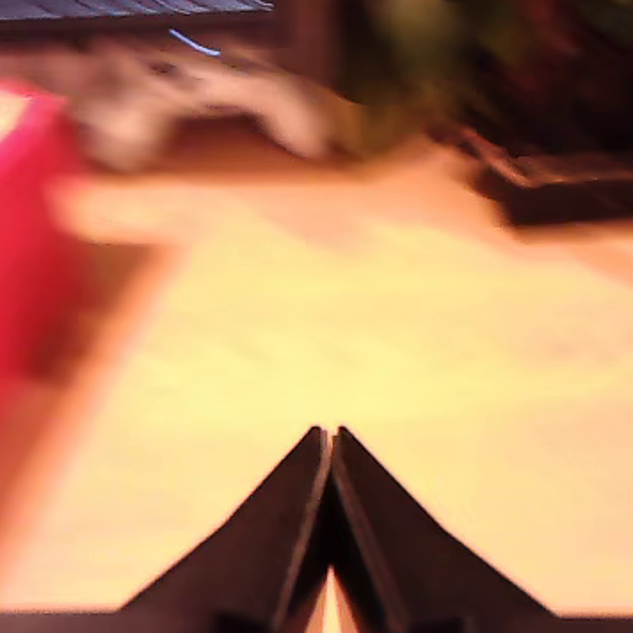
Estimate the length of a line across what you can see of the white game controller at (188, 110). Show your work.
Real size ~ 16.8 cm
Endpoints: (79, 110), (319, 110)
Apparent size = 319 - 79 = 240 px
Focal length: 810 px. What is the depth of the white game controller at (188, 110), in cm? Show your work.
Distance from the camera = focal length * real size / apparent size = 810 * 16.8 / 240 = 56.7 cm
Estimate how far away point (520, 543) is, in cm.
27.0
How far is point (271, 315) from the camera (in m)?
0.386
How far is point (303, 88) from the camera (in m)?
0.508
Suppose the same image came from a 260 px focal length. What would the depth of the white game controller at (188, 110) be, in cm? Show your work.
Distance from the camera = focal length * real size / apparent size = 260 * 16.8 / 240 = 18.2 cm
